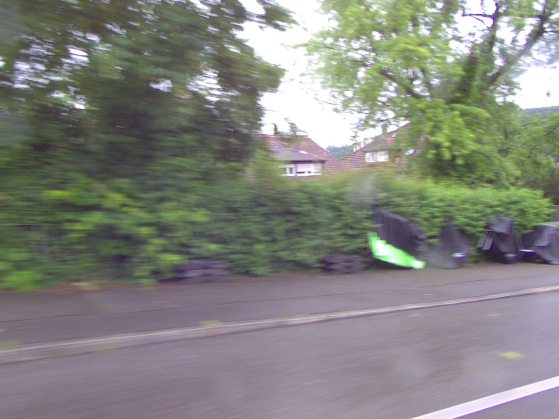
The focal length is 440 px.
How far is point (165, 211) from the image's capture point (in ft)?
21.1

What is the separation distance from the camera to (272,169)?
10.0m

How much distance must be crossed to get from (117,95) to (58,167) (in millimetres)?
1323

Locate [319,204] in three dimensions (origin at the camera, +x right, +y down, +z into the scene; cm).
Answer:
(73, -10, 844)

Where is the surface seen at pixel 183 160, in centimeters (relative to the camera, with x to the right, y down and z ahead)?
(-157, -76, 699)

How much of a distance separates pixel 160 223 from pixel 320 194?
323 cm

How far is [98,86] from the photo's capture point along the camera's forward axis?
5885 mm

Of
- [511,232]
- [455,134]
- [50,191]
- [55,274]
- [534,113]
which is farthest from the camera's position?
[534,113]

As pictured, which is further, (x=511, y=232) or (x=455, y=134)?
(x=455, y=134)

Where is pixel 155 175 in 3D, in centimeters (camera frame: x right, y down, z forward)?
(-196, -52, 674)

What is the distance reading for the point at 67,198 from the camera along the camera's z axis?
6074 mm

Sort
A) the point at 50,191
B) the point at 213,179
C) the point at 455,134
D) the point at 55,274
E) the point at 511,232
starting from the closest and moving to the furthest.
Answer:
1. the point at 50,191
2. the point at 55,274
3. the point at 213,179
4. the point at 511,232
5. the point at 455,134

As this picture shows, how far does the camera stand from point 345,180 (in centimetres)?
921

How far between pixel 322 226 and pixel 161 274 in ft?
10.7

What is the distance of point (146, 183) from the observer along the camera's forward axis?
668 centimetres

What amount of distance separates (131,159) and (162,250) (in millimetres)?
1472

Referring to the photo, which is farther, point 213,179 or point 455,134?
point 455,134

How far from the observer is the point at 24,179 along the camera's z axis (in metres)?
5.85

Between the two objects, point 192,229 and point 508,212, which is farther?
point 508,212

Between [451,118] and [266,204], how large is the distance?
795 centimetres

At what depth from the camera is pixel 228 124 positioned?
303 inches

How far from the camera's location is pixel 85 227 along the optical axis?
6.06 m

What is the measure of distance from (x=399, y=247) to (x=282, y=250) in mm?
2651
